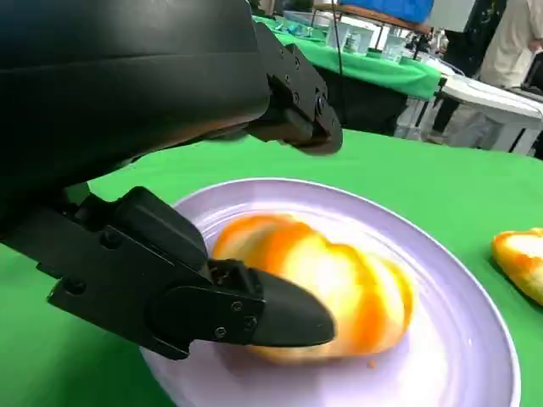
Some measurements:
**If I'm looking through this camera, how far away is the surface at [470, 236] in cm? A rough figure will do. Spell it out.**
thirty-one centimetres

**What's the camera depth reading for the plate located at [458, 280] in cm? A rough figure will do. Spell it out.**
twenty-one centimetres

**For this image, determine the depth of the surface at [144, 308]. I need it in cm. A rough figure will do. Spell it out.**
nine centimetres

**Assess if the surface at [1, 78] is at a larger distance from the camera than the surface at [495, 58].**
no

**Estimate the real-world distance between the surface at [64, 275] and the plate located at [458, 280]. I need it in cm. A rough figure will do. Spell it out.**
twenty-one centimetres

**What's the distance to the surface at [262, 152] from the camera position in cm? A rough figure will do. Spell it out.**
thirty-nine centimetres

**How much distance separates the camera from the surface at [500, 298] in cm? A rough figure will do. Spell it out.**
twenty-three centimetres

